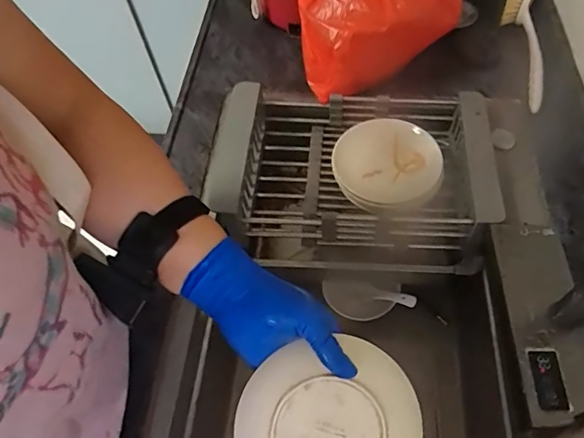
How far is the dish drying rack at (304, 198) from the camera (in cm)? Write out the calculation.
Opposite edges: (203, 179), (503, 194)
Physical span ~ 42.4 cm
Span in pixels = sqrt((503 - 203)**2 + (194 - 179)**2) = 300 px
Focal length ~ 460 px
Depth = focal length * physical span / span in pixels = 460 * 42.4 / 300 = 65.0 cm
